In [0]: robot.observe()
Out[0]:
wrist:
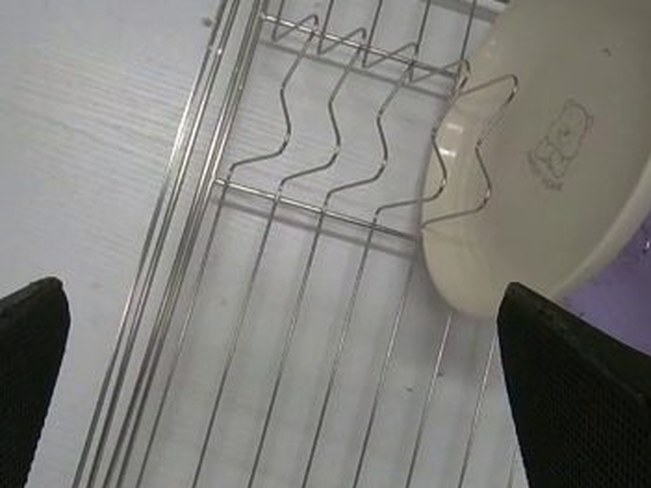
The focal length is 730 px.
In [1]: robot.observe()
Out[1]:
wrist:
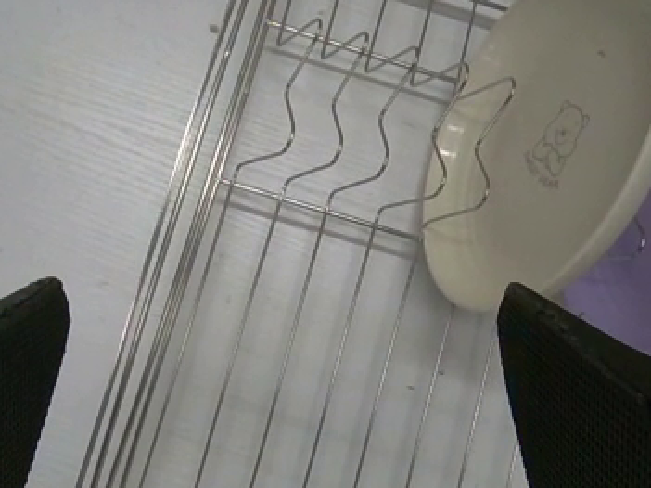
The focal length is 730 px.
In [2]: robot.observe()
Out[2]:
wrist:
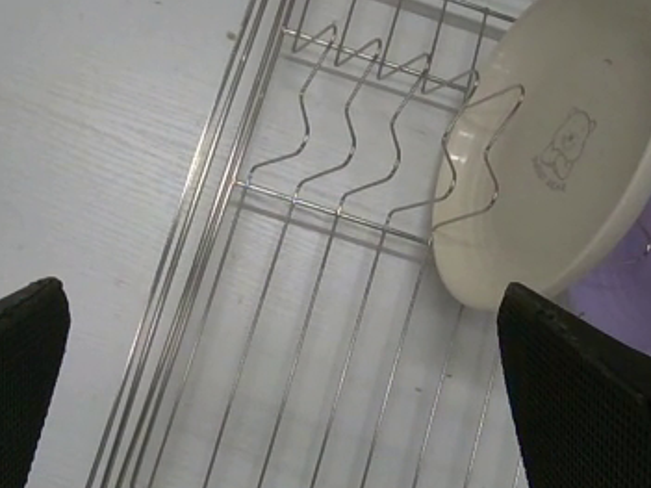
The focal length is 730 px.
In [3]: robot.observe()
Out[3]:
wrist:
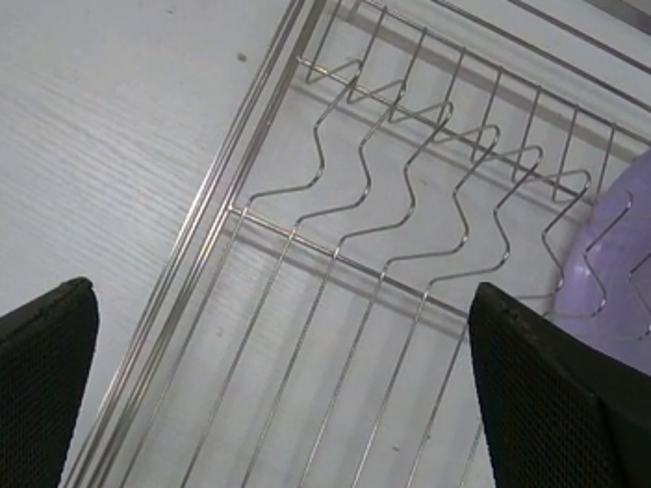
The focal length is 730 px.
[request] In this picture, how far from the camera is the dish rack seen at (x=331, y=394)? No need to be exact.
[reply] 44 cm
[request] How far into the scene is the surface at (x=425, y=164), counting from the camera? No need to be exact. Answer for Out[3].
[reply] 49 cm
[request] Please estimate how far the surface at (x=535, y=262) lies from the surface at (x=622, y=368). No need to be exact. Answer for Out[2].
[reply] 29 cm
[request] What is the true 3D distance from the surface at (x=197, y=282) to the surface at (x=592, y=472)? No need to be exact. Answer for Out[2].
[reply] 38 cm
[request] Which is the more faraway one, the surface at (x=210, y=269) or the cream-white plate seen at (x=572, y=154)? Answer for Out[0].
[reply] the surface at (x=210, y=269)
